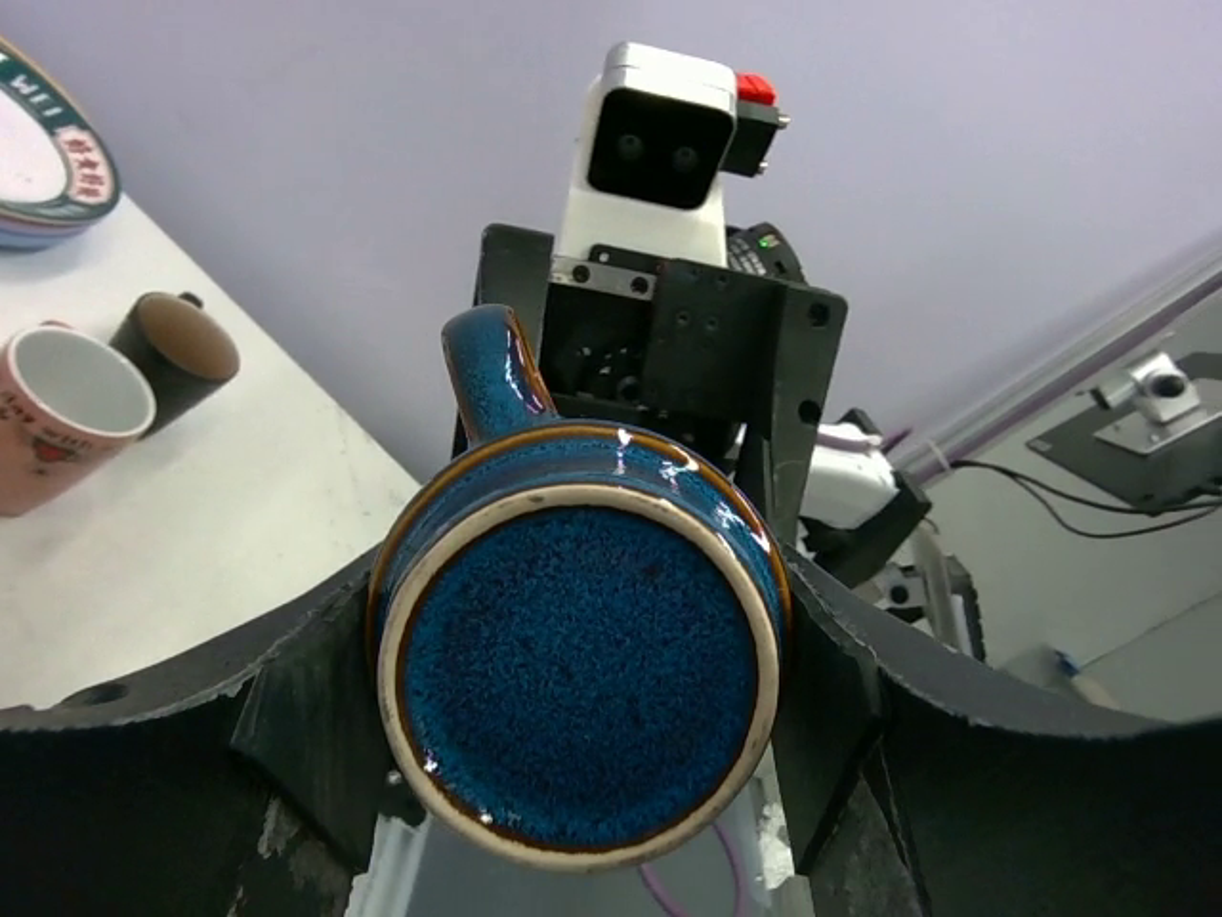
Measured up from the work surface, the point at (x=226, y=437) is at 0.0 centimetres.
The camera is 36.6 centimetres above the work surface.
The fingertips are 30.6 centimetres off the work surface.
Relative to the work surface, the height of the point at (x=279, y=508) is 0.0 centimetres.
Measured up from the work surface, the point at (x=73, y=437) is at 8.1 centimetres.
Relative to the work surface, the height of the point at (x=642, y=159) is 36.3 centimetres.
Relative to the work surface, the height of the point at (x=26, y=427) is 7.1 centimetres.
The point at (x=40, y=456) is 5.9 centimetres above the work surface.
